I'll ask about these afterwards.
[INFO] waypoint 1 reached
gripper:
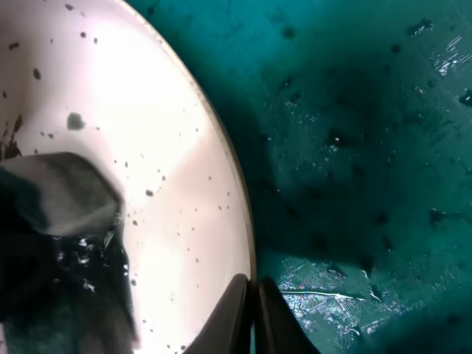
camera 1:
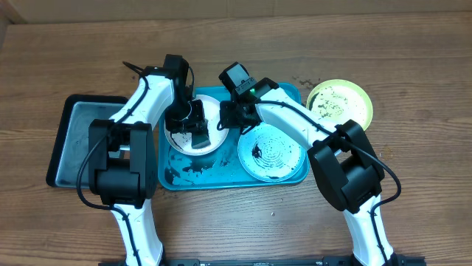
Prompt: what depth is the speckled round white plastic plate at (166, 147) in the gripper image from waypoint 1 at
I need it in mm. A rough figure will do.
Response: approx. 115 mm

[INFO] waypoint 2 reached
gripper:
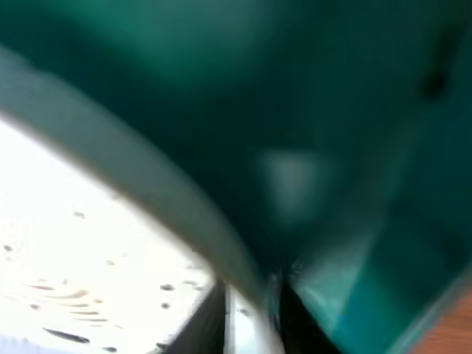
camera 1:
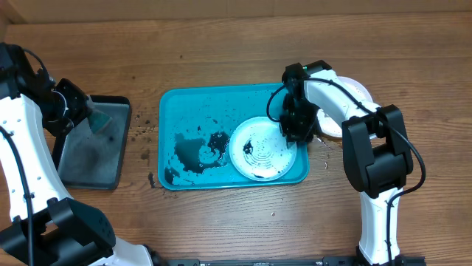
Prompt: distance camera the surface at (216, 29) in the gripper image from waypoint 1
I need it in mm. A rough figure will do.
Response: approx. 100 mm

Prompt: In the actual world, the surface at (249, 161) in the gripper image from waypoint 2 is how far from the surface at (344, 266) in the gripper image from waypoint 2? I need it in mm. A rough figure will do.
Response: approx. 42 mm

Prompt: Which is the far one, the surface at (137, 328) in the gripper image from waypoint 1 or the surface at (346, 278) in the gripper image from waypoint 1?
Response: the surface at (137, 328) in the gripper image from waypoint 1

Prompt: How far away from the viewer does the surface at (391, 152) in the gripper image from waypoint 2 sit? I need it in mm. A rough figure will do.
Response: approx. 59 mm

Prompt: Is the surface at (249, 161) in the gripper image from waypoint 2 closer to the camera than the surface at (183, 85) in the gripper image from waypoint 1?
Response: yes

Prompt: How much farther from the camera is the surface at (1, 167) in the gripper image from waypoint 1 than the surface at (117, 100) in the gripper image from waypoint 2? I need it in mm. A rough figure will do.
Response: 59 mm

